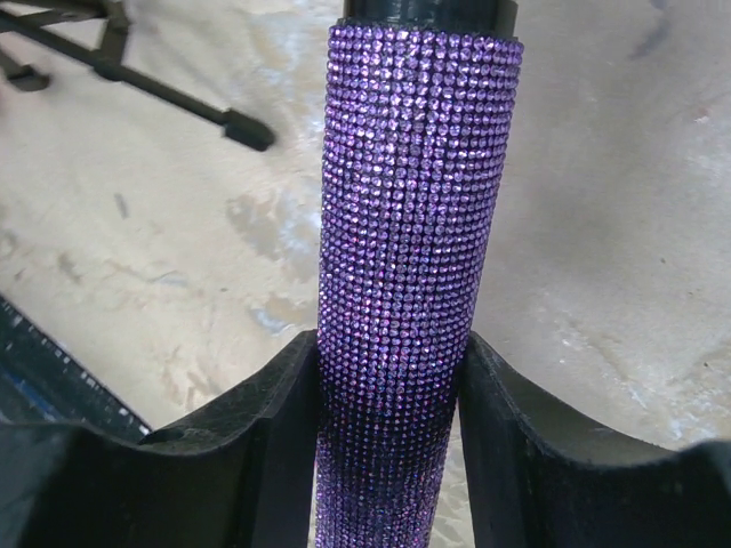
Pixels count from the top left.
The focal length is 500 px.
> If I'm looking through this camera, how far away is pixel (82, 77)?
27.6 cm, roughly.
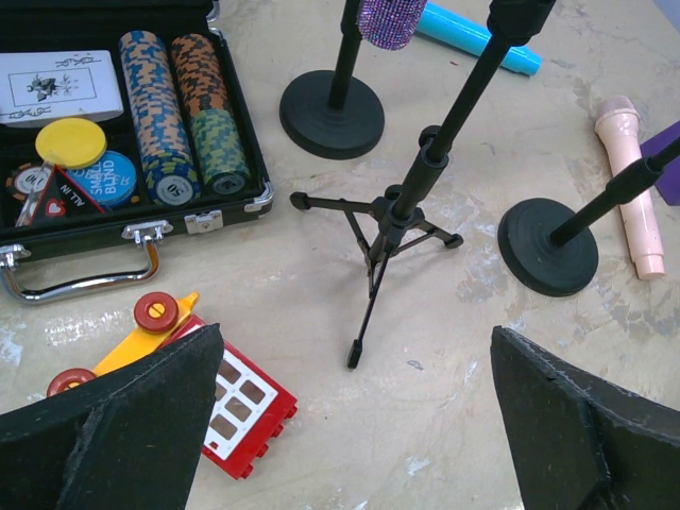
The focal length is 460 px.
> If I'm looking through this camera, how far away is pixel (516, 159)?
51.1 cm, roughly.
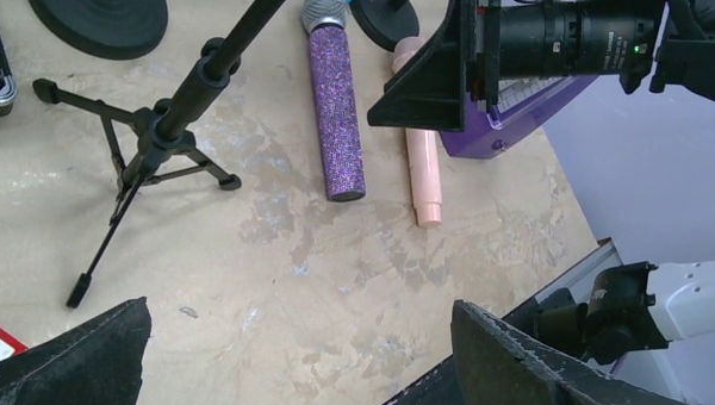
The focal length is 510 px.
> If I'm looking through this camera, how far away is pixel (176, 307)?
37.1 cm, roughly.
